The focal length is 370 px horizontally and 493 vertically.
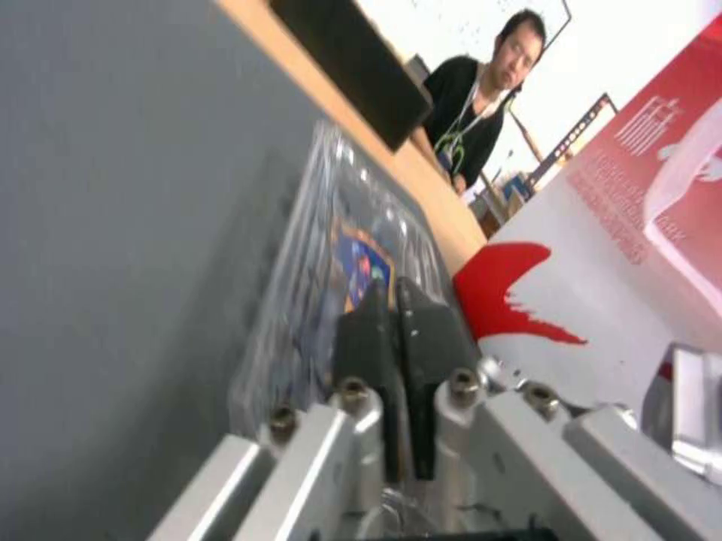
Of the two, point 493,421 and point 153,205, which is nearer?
point 493,421

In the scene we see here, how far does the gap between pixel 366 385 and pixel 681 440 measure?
0.116 metres

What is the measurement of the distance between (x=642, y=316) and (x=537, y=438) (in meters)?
0.253

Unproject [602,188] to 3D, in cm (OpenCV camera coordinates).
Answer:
(21.0, -5.6, 31.7)

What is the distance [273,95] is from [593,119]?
1336 mm

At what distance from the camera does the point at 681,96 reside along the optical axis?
29.4 cm

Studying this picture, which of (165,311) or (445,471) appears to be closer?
(445,471)

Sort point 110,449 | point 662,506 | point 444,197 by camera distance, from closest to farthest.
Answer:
point 662,506, point 110,449, point 444,197

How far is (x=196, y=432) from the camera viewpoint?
115 millimetres

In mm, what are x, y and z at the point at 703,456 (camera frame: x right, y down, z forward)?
(116, 46, 124)

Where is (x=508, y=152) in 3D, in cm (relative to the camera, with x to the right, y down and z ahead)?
(118.5, -72.8, 291.5)

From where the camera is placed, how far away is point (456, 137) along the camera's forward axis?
6.094ft

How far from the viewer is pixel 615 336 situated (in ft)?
0.896

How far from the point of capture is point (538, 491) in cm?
6.9

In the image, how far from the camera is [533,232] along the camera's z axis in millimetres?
355

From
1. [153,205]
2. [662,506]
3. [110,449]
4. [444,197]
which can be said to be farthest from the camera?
[444,197]

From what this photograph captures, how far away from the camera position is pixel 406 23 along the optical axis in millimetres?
2268

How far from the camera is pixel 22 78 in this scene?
0.135 metres

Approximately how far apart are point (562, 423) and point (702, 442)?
0.268 feet

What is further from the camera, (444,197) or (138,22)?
(444,197)

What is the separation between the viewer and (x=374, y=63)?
18.78 inches

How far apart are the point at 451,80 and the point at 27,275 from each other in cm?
192.6
